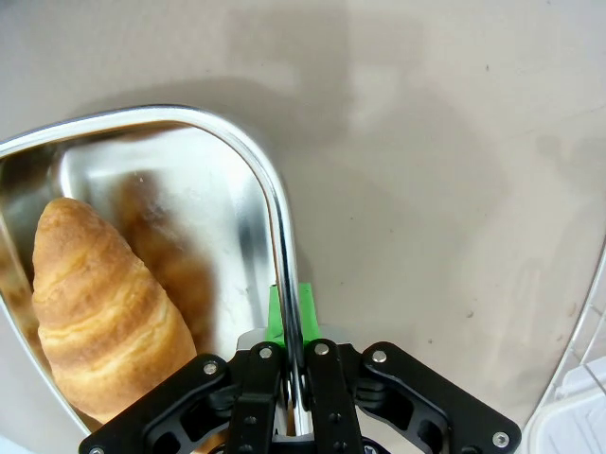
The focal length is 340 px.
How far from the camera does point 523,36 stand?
0.371ft

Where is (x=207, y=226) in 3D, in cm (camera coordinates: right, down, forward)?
(-4.2, -0.3, 14.3)

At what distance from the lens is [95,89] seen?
0.130 m

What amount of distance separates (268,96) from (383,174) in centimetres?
5.7

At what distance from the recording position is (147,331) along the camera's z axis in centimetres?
12.2

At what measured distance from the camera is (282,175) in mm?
141

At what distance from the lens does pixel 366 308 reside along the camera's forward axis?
6.43 inches

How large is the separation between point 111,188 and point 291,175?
81 millimetres

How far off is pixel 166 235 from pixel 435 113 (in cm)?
12.7

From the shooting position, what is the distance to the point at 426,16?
0.115m

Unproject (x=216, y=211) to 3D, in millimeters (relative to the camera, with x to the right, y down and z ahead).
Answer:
(-38, -9, 141)

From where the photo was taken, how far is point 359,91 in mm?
128

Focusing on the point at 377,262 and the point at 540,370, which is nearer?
the point at 377,262

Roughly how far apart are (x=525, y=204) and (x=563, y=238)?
36mm

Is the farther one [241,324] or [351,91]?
[241,324]

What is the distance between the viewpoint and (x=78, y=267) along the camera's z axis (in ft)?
0.365

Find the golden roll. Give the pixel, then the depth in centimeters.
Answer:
(105, 303), 11.5 centimeters

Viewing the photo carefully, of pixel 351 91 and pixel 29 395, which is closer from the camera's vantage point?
pixel 351 91
